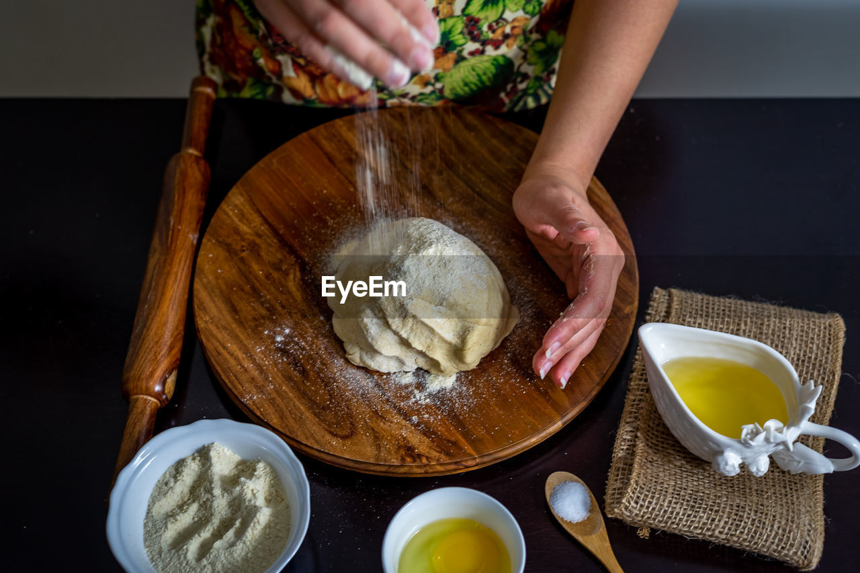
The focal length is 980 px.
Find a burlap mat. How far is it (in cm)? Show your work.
Position in the image: (691, 479)
Endpoints: (702, 539), (764, 303)
Size in pixels = √((764 − 702)² + (539 − 303)²) = 244 px
True size ≈ 17.3 cm
Distance from the camera = focal length × true size / size in pixels = 980 × 17.3 / 244 = 69.5 cm
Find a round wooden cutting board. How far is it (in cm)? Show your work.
Position in the image: (297, 321)
Endpoints: (200, 256), (620, 352)
Size in pixels = √((620 − 200)² + (352 − 256)²) = 431 px
True size ≈ 34.2 cm
Distance from the camera = focal length × true size / size in pixels = 980 × 34.2 / 431 = 77.8 cm
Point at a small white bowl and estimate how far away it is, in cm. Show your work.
Position in the image: (181, 447)
Endpoints: (111, 504), (298, 461)
Size in pixels = √((298 − 111)² + (504 − 461)²) = 192 px
True size ≈ 13.2 cm
Distance from the camera = focal length × true size / size in pixels = 980 × 13.2 / 192 = 67.4 cm
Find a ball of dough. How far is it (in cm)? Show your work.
Position in the image: (429, 303)
Endpoints: (336, 279), (517, 318)
Size in pixels = √((517 − 336)² + (318 − 279)²) = 185 px
True size ≈ 14.1 cm
Distance from the camera = focal length × true size / size in pixels = 980 × 14.1 / 185 = 74.7 cm
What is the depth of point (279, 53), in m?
0.89
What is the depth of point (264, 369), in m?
0.75
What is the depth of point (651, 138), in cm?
91.1
